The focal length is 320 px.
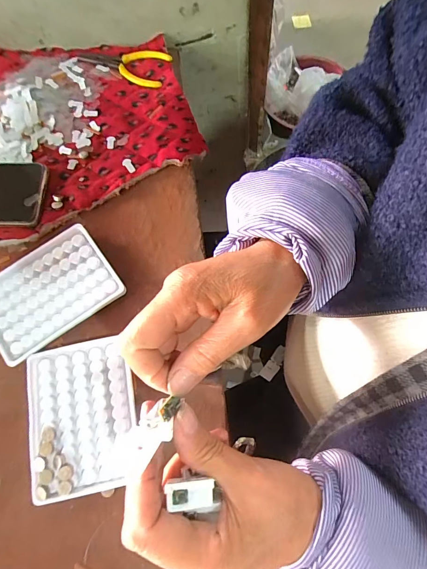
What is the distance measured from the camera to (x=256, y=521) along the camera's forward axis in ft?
0.544

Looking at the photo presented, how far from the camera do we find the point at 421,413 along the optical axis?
19.3cm

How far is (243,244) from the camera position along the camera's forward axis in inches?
9.53

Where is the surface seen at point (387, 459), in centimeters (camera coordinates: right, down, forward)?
(11.8, 11.9, 19.9)

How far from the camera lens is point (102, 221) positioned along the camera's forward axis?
0.371 meters

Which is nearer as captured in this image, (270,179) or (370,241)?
(370,241)

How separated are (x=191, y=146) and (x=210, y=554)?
1.277 ft

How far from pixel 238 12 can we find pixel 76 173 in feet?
1.031

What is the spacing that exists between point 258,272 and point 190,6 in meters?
0.436

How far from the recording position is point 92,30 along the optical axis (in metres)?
0.455

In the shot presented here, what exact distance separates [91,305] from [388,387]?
0.283 meters

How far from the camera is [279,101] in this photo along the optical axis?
134.1cm

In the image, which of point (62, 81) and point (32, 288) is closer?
point (32, 288)

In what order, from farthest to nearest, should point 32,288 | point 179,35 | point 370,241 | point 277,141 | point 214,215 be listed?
point 277,141 → point 214,215 → point 179,35 → point 32,288 → point 370,241

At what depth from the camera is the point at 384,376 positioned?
0.230 meters

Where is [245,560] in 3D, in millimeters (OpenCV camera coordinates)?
(17, 144, 156)

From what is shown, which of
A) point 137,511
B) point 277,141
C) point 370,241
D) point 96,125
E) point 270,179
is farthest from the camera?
point 277,141

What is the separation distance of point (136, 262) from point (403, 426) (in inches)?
11.04

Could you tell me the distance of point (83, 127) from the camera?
1.381 ft

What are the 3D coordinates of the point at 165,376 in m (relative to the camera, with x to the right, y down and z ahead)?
(-0.028, 0.056, 0.190)

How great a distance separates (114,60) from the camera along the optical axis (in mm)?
454

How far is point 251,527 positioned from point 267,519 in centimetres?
1.0

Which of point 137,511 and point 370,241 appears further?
point 370,241
